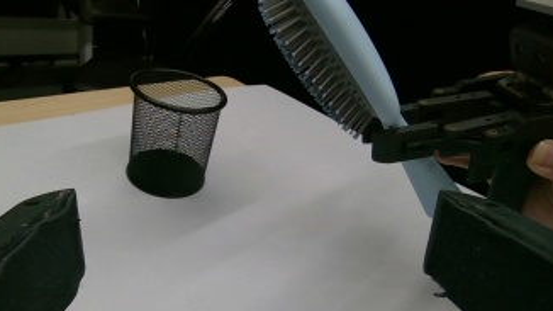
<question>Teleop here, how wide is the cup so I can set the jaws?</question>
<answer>About 7.7 centimeters</answer>
